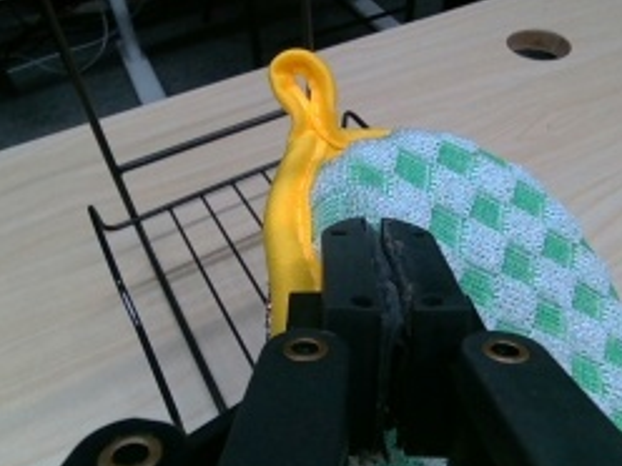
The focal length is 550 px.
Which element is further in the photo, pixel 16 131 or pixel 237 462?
pixel 16 131

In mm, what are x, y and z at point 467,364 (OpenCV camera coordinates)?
(20, 17, 70)

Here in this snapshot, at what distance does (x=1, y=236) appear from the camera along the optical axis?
325mm

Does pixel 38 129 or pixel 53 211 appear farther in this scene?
pixel 38 129

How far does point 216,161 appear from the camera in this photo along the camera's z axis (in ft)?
1.176

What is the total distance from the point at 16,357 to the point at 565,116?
14.29 inches

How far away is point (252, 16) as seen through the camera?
1.239 m

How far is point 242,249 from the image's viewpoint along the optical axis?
306 mm

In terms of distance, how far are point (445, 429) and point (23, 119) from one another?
1.723 m

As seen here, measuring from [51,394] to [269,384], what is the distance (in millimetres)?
229

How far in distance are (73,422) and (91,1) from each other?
182.8 cm

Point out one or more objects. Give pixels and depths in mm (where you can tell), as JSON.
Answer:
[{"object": "wire rack", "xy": [171, 251]}, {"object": "round pot holder", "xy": [497, 264], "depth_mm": 136}]

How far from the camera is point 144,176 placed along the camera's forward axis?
353 mm

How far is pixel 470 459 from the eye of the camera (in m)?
0.074

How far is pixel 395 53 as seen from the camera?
435 millimetres

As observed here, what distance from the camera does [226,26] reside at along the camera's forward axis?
1.795m

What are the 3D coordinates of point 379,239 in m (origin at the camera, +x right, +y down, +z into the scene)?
(0.015, 0.001, 0.115)

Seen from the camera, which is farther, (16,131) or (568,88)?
(16,131)
